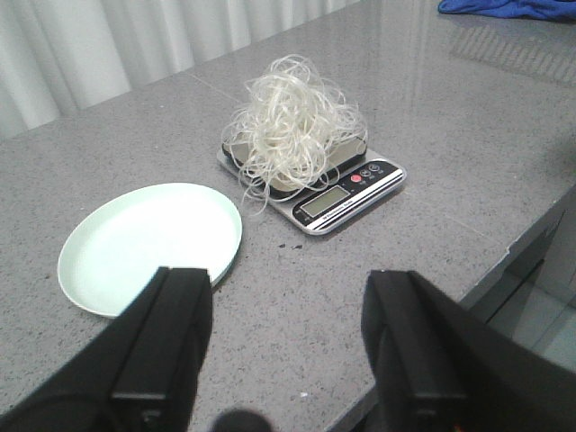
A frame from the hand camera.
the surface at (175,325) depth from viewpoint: 0.089 meters
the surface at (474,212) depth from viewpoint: 0.468 meters
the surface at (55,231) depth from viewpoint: 0.505 meters
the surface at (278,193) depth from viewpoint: 0.474 meters
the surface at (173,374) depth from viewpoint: 0.078 meters
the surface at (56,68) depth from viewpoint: 0.718 meters
